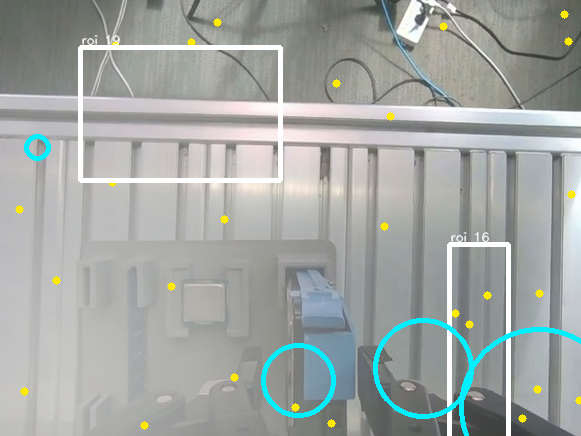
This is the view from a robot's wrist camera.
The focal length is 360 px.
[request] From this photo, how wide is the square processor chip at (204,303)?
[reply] 33 millimetres
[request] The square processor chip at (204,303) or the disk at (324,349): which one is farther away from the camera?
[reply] the square processor chip
